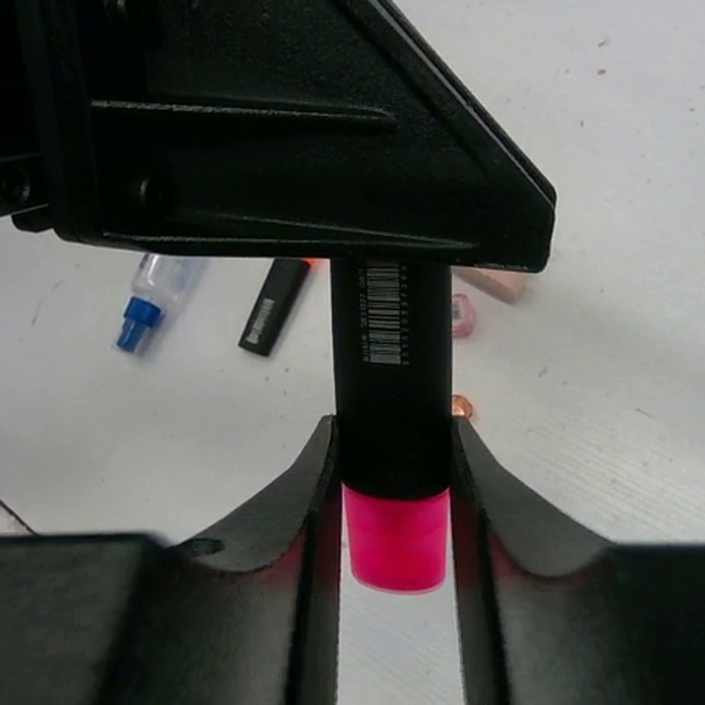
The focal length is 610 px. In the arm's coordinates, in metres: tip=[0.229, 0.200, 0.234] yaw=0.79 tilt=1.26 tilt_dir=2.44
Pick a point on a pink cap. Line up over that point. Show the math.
Pink cap: at (395, 543)
Where the gripper would land: (401, 417)
Offset right in the image ~ -0.004 m
Offset up in the image ~ -0.029 m
Image right, in the arm's axes = (cos(yaw), sin(yaw)) = (cos(0.79), sin(0.79)) = (0.704, 0.710)
Image up, in the arm's axes = (-sin(yaw), cos(yaw)) = (-0.710, 0.704)
Move = offset right * image right + offset up * image up = -0.004 * (0.704, 0.710) + (-0.029) * (-0.710, 0.704) = (0.018, -0.023) m
New position = tip + move = (0.229, 0.200) + (0.018, -0.023) = (0.247, 0.177) m
Distance to move = sqrt(0.018**2 + (-0.023)**2) = 0.029 m
Already lined up (within 0.02 m)? 0.029 >= 0.02, so no
